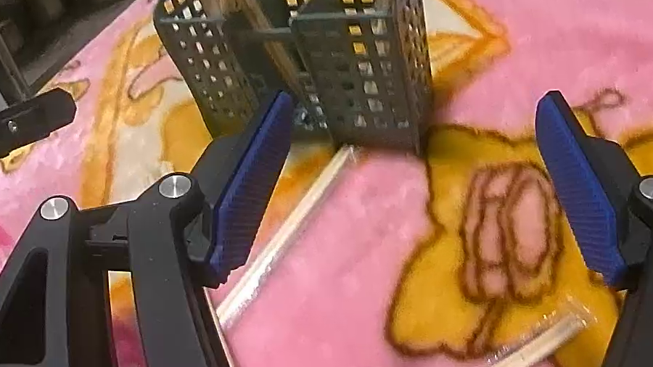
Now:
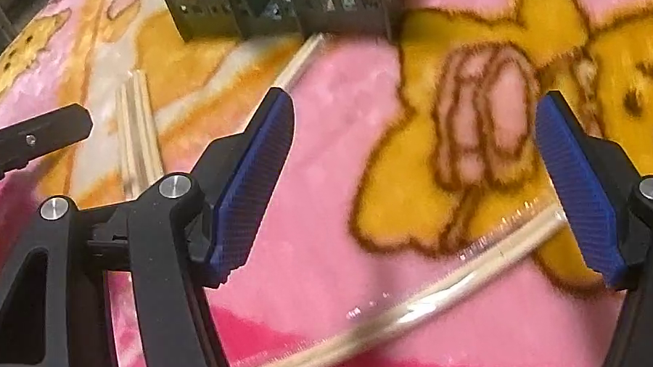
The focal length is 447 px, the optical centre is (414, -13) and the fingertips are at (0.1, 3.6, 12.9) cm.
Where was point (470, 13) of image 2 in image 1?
[494, 132]
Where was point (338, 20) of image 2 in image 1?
[368, 134]
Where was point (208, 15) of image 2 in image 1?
[238, 116]
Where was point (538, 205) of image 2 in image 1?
[556, 316]
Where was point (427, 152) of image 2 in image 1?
[455, 267]
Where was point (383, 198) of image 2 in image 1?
[415, 308]
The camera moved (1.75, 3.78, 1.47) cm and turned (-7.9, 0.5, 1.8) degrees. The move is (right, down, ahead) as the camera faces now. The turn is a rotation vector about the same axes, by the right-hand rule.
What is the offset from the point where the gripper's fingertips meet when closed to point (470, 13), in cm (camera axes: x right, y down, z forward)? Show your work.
In image 1: (494, 132)
Lens distortion: too large to triangulate
Depth by eye ≈ 27.7 cm
Right of the camera = (x − centre x) × depth / focal length = (470 − 414) × 27.7 / 447 = 3.5 cm
Down from the camera = (y − centre y) × depth / focal length = (13 − (-13)) × 27.7 / 447 = 1.6 cm
From the fingertips = (right, down, depth) − fingertips = (3.5, 1.6, 27.7) − (0.1, 3.6, 12.9) = (3.4, -2.0, 14.8) cm
Between the fingers? no
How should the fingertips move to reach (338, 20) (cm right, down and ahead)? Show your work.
In image 1: (368, 134)
Lens distortion: too large to triangulate
Depth by eye ≈ 27.5 cm
Right of the camera = (x − centre x) × depth / focal length = (338 − 414) × 27.5 / 447 = -4.7 cm
Down from the camera = (y − centre y) × depth / focal length = (20 − (-13)) × 27.5 / 447 = 2.0 cm
From the fingertips = (right, down, depth) − fingertips = (-4.7, 2.0, 27.5) − (0.1, 3.6, 12.9) = (-4.8, -1.6, 14.6) cm
Between the fingers? no
